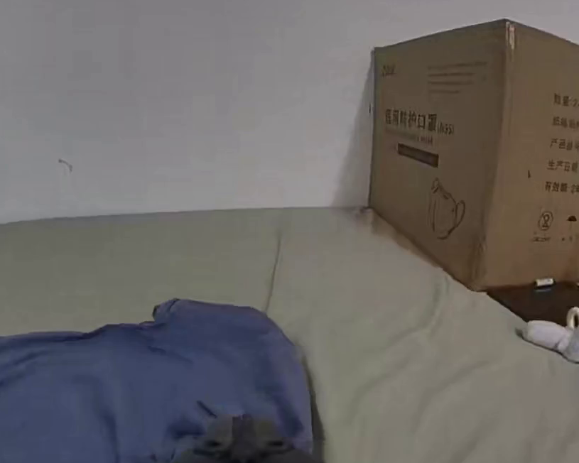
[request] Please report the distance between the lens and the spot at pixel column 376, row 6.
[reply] 1.105 meters
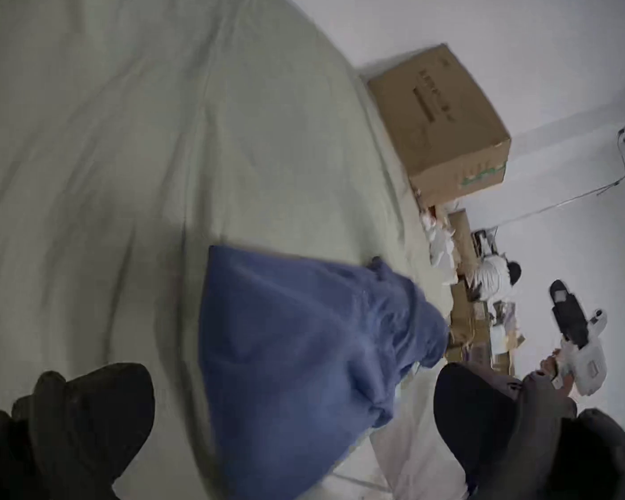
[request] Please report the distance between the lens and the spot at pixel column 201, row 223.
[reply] 0.160 meters
